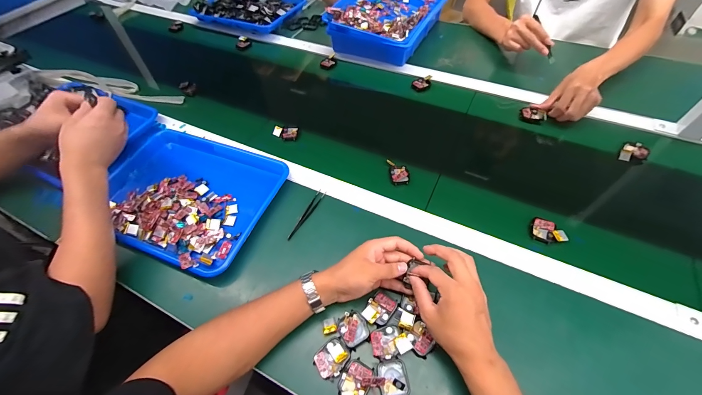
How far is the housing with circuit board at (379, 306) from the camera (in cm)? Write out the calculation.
Endpoints: (387, 295), (369, 323)
True span ≈ 5.0 cm
Apparent span = sqrt((387 - 369)^2 + (323 - 295)^2) = 33 px
Focal length ≈ 300 px
Depth = focal length * true span / apparent span = 300 * 5.0 / 33 = 45.5 cm
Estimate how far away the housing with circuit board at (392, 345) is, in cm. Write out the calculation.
Endpoints: (370, 339), (413, 339)
True span ≈ 6.0 cm
Apparent span = 413 - 370 = 43 px
Depth = focal length * true span / apparent span = 300 * 6.0 / 43 = 41.9 cm
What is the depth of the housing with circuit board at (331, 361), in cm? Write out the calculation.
Endpoints: (346, 346), (319, 374)
True span ≈ 5.3 cm
Apparent span = sqrt((346 - 319)^2 + (374 - 346)^2) = 39 px
Depth = focal length * true span / apparent span = 300 * 5.3 / 39 = 40.8 cm
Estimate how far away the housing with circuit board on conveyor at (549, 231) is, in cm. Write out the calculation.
Endpoints: (530, 227), (568, 239)
True span ≈ 6.9 cm
Apparent span = sqrt((568 - 530)^2 + (239 - 227)^2) = 40 px
Depth = focal length * true span / apparent span = 300 * 6.9 / 40 = 51.8 cm
